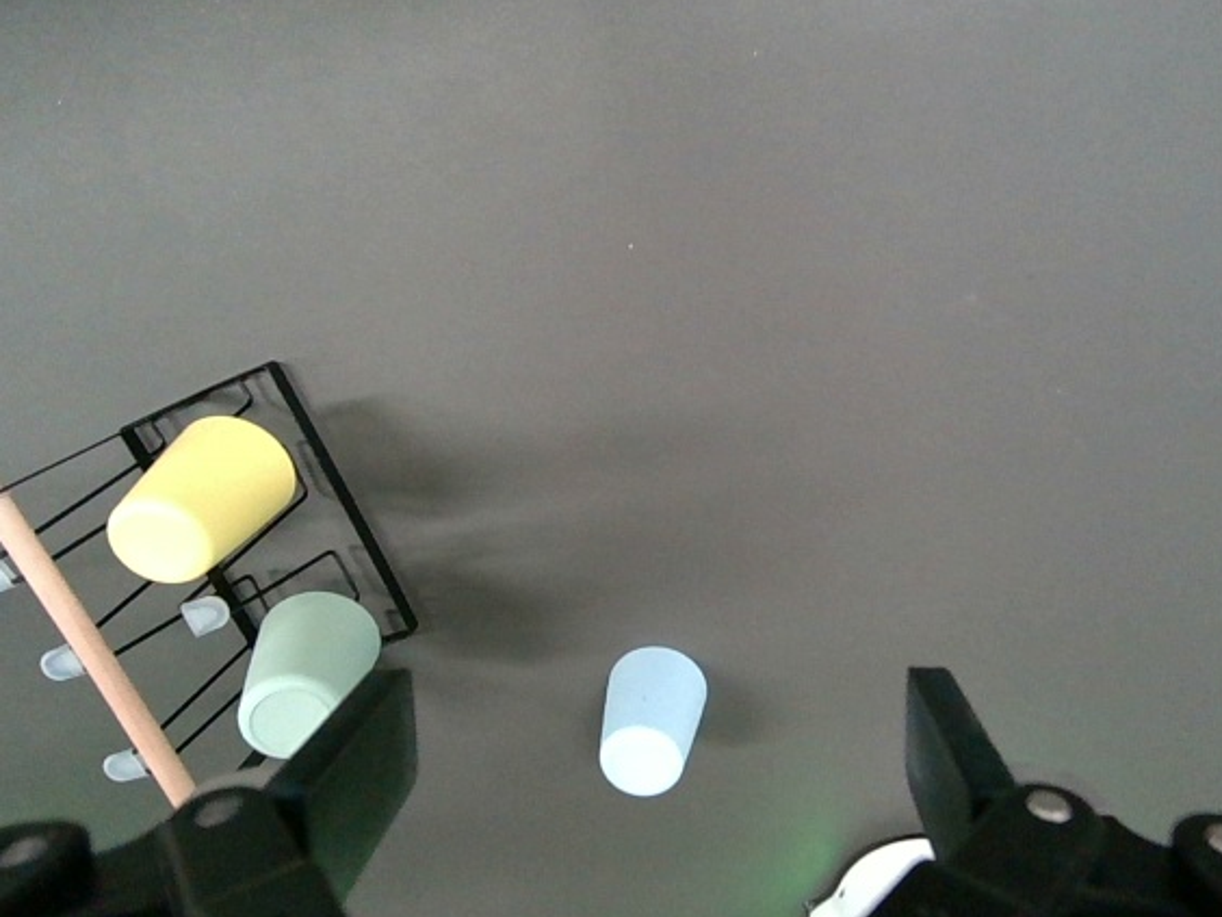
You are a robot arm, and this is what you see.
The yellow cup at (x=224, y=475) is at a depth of 497 millimeters.
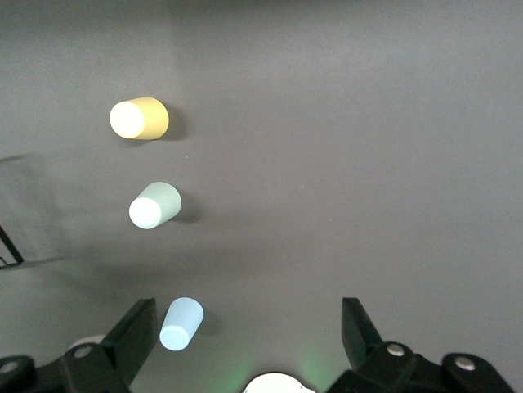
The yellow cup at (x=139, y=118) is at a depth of 493 millimeters.
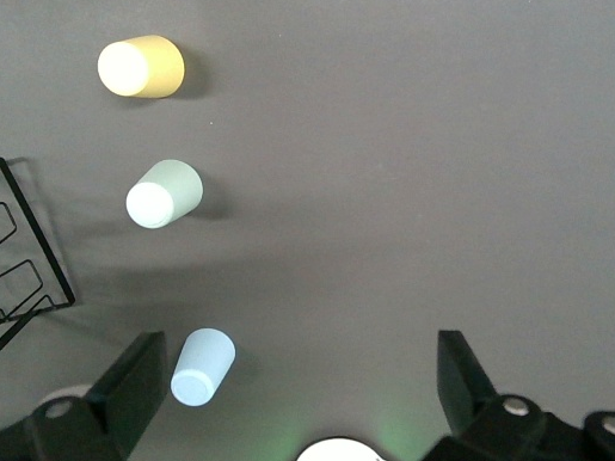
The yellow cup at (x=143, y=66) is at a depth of 492 millimeters.
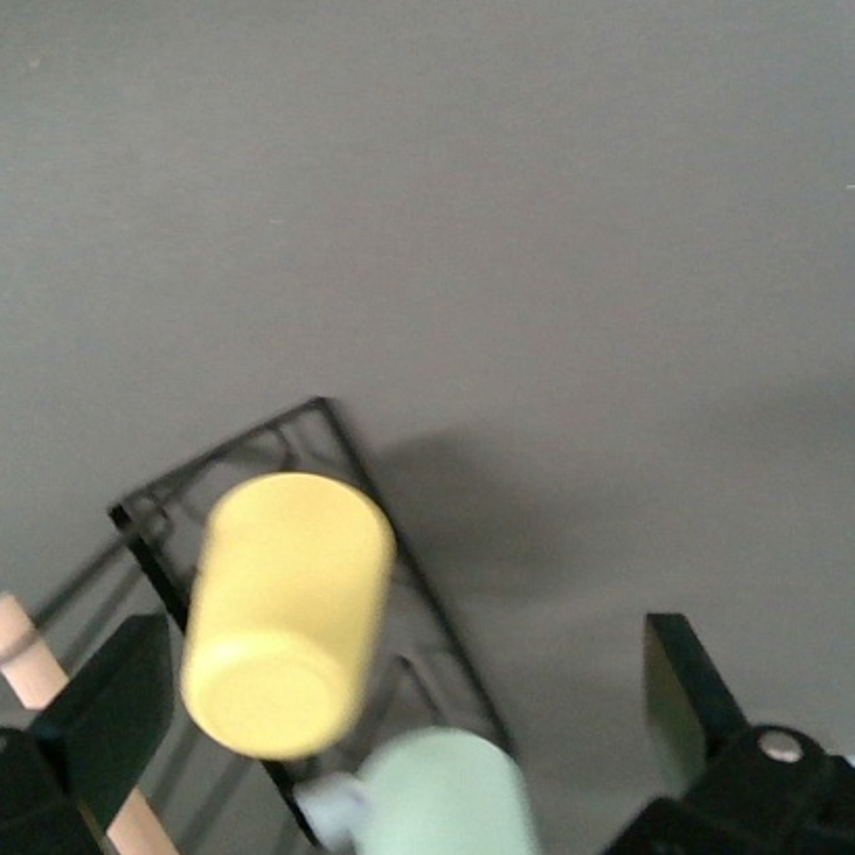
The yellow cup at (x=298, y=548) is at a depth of 310 millimeters.
